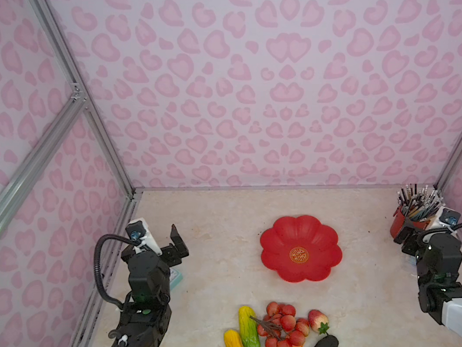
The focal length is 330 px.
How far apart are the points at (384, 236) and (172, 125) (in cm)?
79.3
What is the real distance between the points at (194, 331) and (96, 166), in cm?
62.3
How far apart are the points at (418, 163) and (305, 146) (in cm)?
43.5
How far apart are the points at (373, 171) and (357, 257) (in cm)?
36.7
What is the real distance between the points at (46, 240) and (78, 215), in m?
0.139
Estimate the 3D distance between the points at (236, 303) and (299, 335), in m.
0.221
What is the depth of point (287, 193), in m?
1.223
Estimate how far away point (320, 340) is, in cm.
84.5
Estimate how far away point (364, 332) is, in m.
0.889
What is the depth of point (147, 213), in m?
1.177
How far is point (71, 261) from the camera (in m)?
0.934
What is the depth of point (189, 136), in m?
1.095
